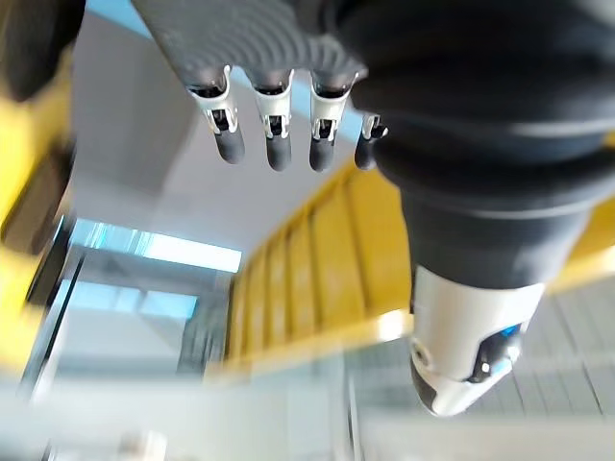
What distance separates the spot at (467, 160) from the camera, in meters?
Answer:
It's 0.067 meters away.
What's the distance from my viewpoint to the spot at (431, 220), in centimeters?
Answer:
I'd estimate 8.3 centimeters.
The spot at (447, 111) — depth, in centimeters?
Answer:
It's roughly 6.0 centimeters from the lens.
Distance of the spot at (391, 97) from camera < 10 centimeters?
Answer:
yes
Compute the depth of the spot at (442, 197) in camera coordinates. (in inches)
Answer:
Maybe 2.8 inches.
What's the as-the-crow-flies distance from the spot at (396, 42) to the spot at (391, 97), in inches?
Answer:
They're about 0.4 inches apart.
